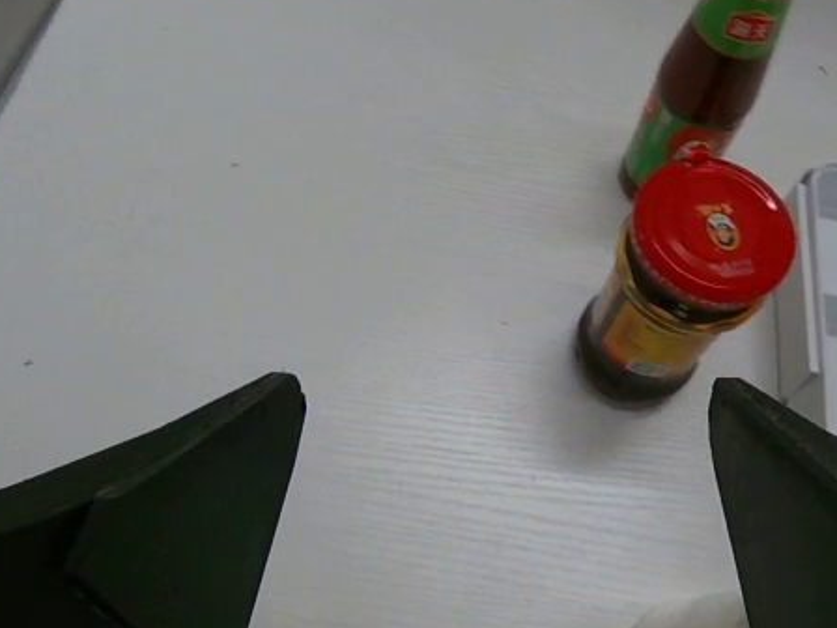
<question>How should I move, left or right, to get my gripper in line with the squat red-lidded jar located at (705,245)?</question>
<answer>right</answer>
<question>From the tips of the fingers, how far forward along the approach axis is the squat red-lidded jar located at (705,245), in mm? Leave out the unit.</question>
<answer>114</answer>
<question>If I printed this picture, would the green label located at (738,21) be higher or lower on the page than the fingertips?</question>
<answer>higher</answer>
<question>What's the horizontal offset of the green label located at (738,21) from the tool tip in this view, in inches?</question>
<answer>3.8 right</answer>
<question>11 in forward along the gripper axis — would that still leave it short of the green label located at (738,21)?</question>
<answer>no</answer>
